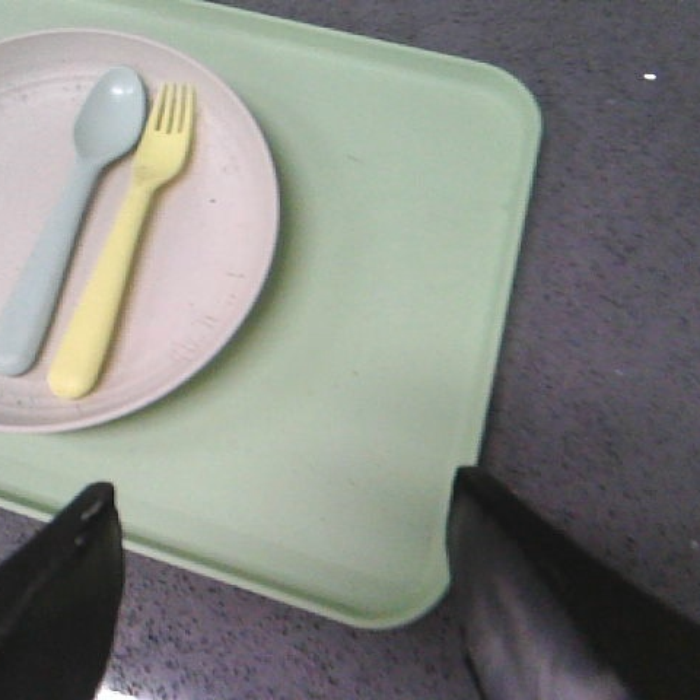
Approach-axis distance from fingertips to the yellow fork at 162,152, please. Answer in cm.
25.7 centimetres

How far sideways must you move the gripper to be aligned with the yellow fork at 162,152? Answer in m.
left by 0.062 metres

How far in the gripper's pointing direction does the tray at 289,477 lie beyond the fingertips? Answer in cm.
16.0 centimetres

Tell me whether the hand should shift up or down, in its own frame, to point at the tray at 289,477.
down

